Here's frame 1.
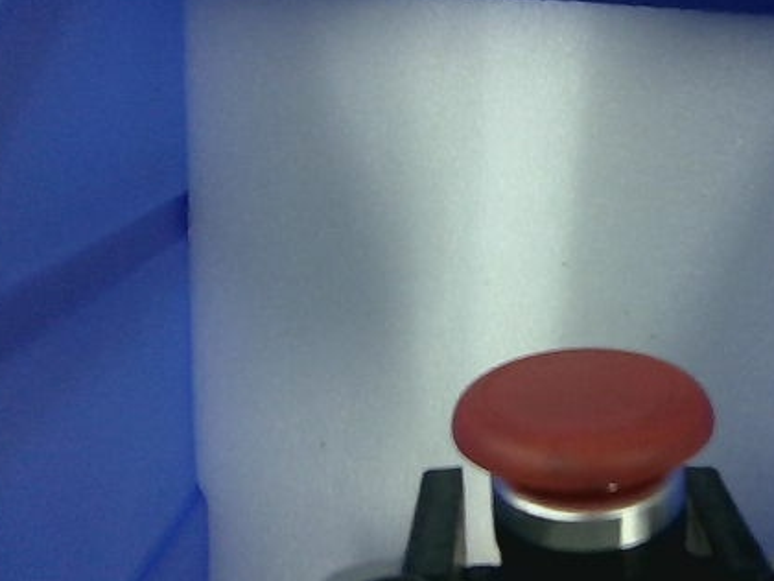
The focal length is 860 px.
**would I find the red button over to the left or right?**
right

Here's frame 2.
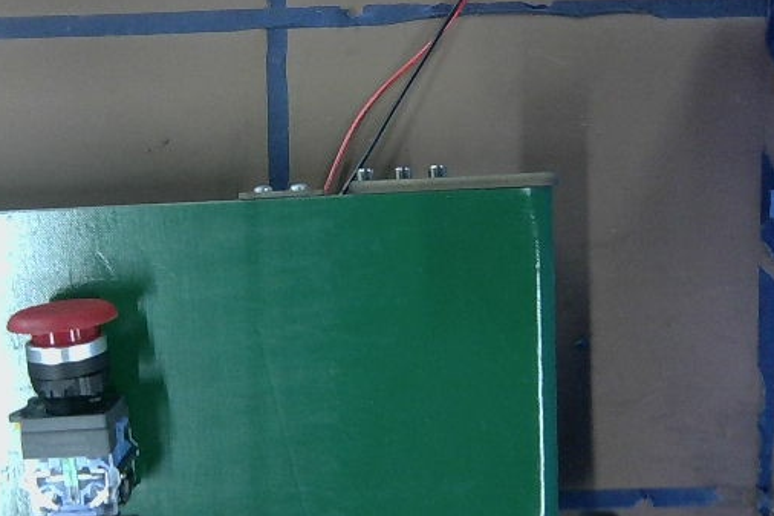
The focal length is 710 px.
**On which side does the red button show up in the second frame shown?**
left

